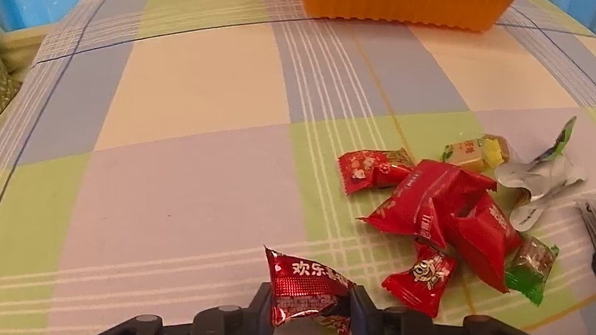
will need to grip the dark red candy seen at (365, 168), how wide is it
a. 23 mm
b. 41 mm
a.
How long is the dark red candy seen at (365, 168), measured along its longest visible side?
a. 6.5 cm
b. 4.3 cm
b.
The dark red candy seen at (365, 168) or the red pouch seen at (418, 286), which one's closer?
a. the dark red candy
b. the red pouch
b.
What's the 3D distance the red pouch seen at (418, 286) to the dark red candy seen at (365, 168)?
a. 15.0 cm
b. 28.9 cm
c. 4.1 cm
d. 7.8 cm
d.
